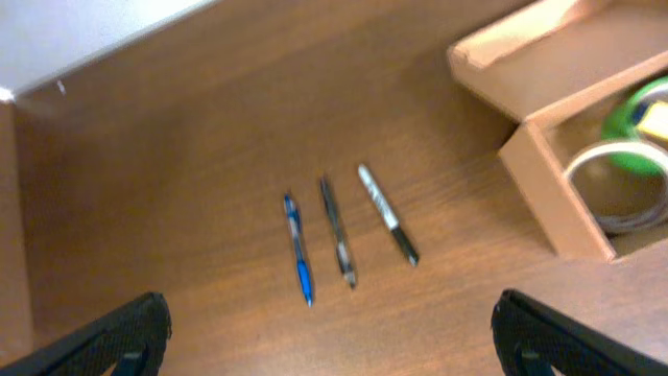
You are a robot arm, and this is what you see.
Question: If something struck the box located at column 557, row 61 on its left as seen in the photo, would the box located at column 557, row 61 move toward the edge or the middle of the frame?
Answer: The edge.

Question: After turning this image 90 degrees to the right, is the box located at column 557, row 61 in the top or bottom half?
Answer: Bottom.

